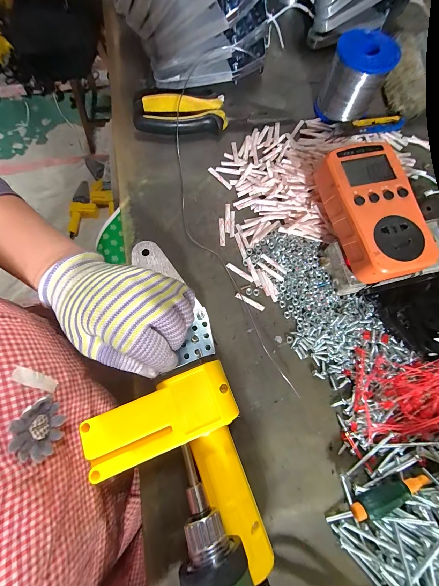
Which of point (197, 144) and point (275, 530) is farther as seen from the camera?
point (197, 144)

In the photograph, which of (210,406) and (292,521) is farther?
(292,521)

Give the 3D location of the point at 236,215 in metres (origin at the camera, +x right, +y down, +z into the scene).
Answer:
(0.019, -0.088, 0.279)

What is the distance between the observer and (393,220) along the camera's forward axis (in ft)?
0.69

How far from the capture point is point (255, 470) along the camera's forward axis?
8.65 inches

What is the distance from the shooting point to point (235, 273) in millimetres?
265

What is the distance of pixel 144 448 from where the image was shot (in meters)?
0.18

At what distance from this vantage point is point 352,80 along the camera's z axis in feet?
0.87

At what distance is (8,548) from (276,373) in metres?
0.21

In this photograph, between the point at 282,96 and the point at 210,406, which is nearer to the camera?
the point at 210,406

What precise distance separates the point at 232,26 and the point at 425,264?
30.6 cm

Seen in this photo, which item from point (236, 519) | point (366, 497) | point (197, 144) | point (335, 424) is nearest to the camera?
point (236, 519)

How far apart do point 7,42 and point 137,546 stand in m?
1.85

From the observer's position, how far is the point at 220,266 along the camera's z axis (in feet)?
0.87

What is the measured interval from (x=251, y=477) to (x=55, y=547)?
0.14 m

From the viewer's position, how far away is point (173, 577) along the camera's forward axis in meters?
0.20

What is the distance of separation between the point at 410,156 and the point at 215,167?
240 mm

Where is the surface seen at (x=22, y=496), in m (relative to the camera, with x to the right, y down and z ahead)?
(-0.109, 0.113, 0.136)

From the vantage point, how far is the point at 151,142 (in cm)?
29.7

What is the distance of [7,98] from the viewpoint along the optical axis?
1.20m

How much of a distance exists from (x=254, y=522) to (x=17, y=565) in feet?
0.46

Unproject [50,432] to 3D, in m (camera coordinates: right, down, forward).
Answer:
(-0.112, 0.092, 0.162)

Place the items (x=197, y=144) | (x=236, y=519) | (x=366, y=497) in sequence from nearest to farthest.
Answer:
1. (x=236, y=519)
2. (x=366, y=497)
3. (x=197, y=144)
